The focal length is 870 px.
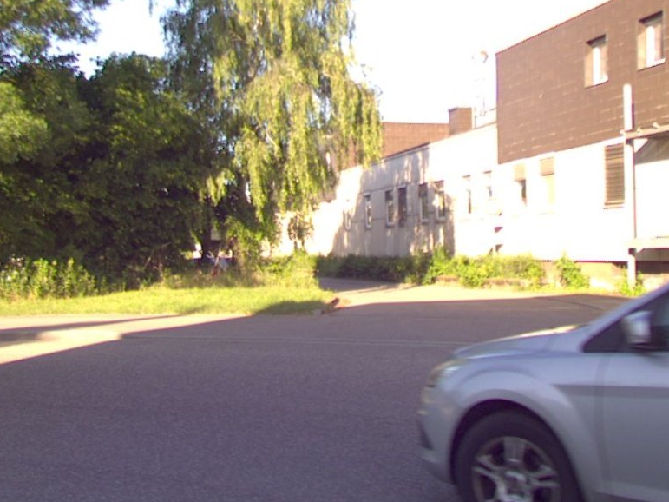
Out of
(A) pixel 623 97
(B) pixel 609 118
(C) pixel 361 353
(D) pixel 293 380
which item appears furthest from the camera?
(B) pixel 609 118

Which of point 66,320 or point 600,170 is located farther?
point 600,170

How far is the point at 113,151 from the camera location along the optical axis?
878 inches

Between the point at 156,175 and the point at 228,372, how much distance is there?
14226 mm

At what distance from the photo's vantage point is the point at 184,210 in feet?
79.3

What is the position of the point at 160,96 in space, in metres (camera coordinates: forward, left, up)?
(22.88, 4.62, 3.97)

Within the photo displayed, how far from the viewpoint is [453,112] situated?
42.3m

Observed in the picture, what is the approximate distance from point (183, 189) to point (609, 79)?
11.8m

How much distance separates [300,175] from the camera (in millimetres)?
27886

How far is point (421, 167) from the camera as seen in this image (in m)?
35.7

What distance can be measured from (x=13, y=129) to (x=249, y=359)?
9.31 m

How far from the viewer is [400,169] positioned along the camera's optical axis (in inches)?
1493

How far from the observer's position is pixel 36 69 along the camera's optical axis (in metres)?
22.3

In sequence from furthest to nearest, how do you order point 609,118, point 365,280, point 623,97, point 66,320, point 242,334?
1. point 365,280
2. point 609,118
3. point 623,97
4. point 66,320
5. point 242,334

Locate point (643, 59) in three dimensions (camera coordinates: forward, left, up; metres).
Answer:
(22.13, -7.80, 4.71)

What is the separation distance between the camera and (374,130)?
25.5 metres

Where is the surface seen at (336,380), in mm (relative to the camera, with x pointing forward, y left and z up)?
(8516, -12, -1240)

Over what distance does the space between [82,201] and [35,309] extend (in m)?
5.59

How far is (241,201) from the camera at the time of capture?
27.2 metres

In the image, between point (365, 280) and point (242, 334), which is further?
point (365, 280)

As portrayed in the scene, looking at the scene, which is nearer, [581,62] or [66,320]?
[66,320]

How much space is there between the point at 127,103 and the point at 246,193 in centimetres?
629

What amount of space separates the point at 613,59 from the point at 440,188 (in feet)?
38.5
